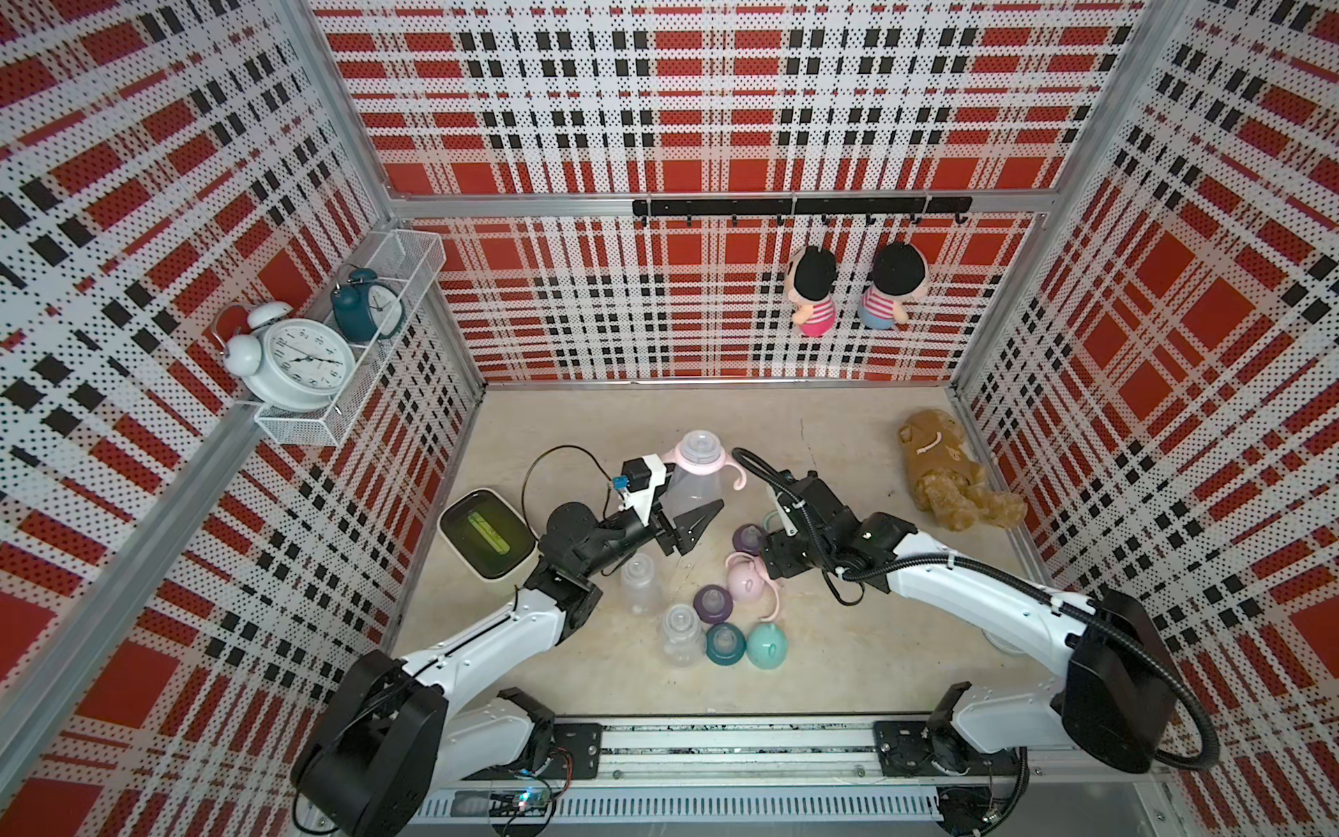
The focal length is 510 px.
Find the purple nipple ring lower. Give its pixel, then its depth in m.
(713, 602), 0.875 m
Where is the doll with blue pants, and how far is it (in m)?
(899, 270), 0.937 m
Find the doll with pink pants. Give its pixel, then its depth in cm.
(810, 280), 96.5 cm
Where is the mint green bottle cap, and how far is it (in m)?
(767, 646), 0.807 m
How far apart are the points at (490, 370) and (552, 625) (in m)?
0.84
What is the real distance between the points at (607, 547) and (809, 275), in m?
0.62
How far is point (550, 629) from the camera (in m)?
0.58
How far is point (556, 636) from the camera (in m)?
0.60
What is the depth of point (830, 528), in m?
0.63
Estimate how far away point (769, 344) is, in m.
1.23
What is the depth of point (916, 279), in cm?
93.4
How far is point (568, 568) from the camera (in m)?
0.59
